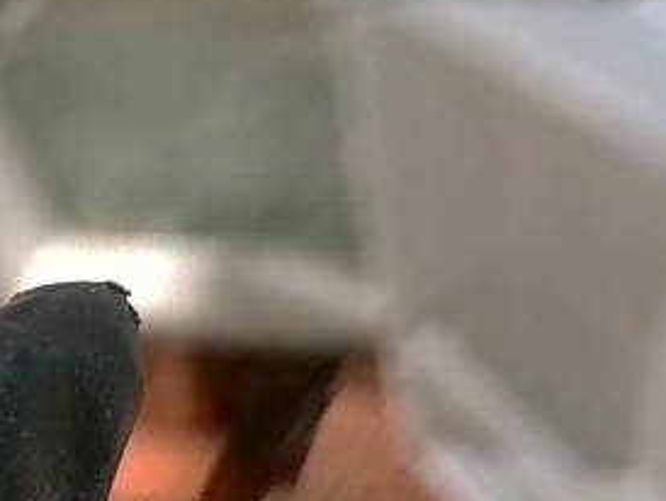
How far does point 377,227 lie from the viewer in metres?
0.513

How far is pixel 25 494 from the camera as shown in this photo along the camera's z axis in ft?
0.238

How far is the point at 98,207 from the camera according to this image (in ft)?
2.982

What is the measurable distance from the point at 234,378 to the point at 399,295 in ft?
1.493

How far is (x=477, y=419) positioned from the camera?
1.794ft

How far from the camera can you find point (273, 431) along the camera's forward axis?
3.327ft

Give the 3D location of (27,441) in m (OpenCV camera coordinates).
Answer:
(-0.022, 0.014, 0.073)

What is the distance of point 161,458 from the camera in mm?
947

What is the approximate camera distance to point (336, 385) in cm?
83.3

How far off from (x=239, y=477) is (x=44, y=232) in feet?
0.983

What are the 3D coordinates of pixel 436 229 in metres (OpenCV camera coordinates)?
(0.054, -0.010, 0.506)

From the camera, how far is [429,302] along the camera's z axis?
54.3 cm

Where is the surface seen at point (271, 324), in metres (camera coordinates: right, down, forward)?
(-0.050, 0.064, 0.832)

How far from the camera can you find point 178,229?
2.969 feet
